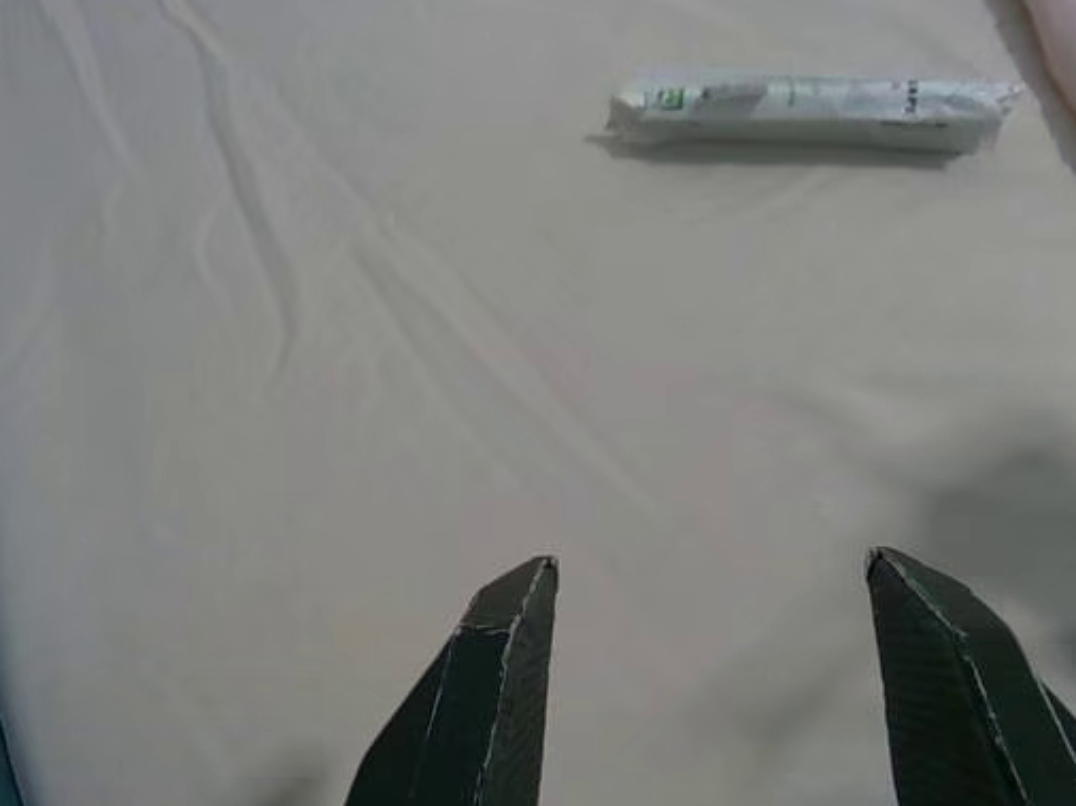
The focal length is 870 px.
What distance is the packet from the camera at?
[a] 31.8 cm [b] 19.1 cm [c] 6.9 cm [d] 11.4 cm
a

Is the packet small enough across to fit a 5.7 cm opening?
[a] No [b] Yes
b

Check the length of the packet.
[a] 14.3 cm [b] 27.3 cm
a

